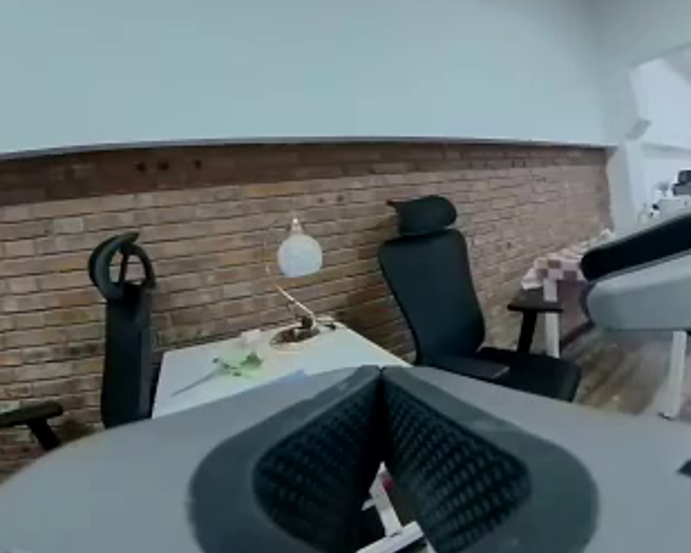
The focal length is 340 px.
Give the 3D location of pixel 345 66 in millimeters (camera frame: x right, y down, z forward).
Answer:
(-13, -790, 1113)

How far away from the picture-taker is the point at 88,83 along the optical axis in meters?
0.786

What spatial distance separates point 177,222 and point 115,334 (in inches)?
16.85

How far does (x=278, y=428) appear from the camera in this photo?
80 millimetres

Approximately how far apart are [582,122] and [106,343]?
285.4cm

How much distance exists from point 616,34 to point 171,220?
3436 millimetres

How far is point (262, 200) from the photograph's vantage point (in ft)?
3.926

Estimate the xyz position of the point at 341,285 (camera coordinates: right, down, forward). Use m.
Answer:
(-0.018, 0.037, 1.366)

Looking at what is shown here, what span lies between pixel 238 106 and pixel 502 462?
3.794 feet

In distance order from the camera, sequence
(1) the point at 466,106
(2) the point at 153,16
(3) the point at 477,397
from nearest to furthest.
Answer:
(3) the point at 477,397, (2) the point at 153,16, (1) the point at 466,106

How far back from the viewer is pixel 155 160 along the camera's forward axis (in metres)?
1.024

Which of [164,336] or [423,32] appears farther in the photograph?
[423,32]

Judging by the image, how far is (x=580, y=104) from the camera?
1835 millimetres

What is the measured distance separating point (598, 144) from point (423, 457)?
9.291 feet

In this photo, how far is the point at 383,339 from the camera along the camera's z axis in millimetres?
1482

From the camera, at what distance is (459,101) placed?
4.476 feet

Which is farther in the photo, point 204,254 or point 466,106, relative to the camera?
point 466,106

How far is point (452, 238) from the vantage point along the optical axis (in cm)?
141.1

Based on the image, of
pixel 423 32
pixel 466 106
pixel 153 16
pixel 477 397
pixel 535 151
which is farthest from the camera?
pixel 535 151

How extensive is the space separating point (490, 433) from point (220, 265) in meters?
1.191

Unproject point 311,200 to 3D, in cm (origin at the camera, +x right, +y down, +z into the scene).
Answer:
(-13.2, -28.9, 127.3)

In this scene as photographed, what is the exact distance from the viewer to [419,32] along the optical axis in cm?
122.5

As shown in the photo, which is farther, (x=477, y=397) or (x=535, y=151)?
(x=535, y=151)
